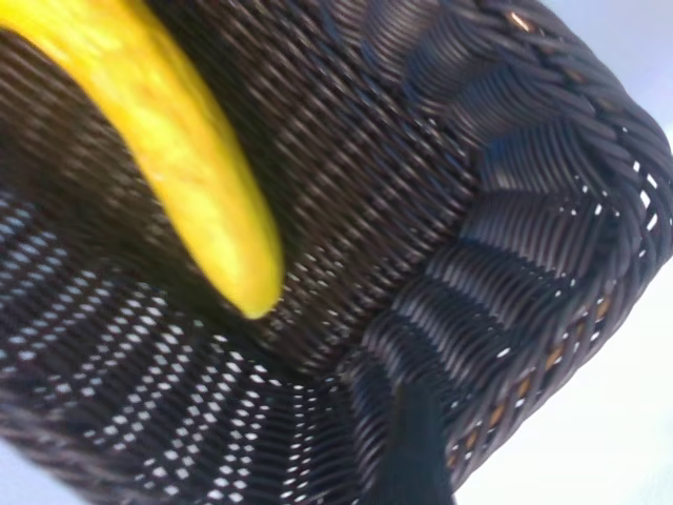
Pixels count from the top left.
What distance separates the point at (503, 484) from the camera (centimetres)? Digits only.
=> 29.9
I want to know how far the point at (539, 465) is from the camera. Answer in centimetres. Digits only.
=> 30.0
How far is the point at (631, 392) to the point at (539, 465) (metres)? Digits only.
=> 0.064
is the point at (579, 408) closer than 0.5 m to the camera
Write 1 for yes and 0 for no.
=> 1
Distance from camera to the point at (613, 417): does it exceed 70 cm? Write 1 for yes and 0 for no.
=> 0
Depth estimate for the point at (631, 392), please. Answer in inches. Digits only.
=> 11.7
